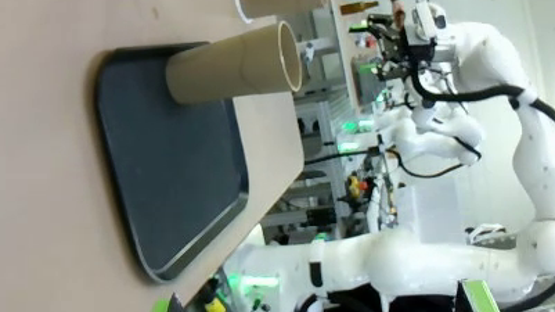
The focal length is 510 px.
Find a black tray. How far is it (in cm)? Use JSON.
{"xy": [175, 157], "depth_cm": 61.5}
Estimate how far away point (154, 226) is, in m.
0.542
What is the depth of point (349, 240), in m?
1.051
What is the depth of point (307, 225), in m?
2.693
